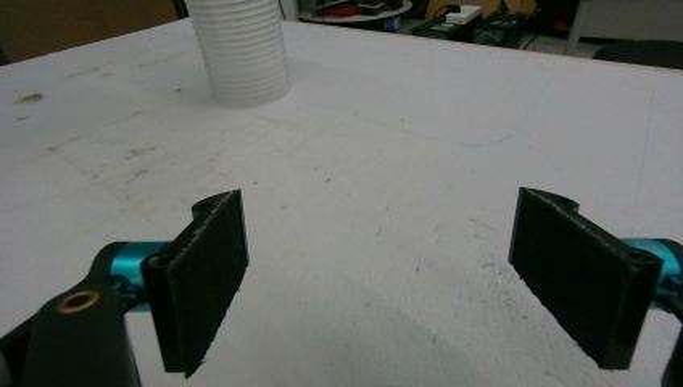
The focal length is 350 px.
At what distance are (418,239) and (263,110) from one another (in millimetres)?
184

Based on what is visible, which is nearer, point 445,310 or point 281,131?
point 445,310

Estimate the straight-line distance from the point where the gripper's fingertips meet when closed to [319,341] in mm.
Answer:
56

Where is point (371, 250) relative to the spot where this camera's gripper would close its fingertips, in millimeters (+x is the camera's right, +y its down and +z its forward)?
(5, 21, 53)

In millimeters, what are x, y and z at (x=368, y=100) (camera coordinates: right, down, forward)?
(23, -77, 292)

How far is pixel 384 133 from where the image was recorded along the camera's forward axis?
0.248 meters

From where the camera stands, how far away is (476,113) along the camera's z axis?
26.1 centimetres

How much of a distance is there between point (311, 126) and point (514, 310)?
184 millimetres

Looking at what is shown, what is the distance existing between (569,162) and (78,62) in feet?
1.803

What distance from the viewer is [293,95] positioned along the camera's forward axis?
0.311m

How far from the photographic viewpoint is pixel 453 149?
226mm

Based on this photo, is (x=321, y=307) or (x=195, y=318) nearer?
(x=195, y=318)

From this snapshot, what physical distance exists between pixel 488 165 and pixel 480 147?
2.0 cm

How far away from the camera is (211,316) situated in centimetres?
8.0

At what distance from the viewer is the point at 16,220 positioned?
0.201 m

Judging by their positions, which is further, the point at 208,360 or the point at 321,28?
the point at 321,28

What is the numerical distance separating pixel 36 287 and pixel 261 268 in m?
0.106

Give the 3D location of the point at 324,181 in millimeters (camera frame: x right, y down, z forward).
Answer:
(-10, -7, 210)

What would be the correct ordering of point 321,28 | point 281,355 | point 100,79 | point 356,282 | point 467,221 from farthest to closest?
point 321,28 → point 100,79 → point 467,221 → point 356,282 → point 281,355

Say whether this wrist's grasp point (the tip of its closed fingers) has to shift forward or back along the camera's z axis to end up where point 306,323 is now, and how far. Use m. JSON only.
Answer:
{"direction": "forward", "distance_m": 0.026}

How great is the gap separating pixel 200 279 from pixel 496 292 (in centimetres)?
11.8

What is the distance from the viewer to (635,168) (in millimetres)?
198

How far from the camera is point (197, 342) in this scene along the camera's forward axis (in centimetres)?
7.3

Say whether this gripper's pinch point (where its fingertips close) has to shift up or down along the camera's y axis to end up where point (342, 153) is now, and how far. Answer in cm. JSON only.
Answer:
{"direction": "up", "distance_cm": 3.2}

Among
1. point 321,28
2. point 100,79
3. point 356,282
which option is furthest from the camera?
point 321,28

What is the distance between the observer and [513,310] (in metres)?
0.136

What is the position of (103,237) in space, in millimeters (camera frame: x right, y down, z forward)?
(-126, 24, 185)
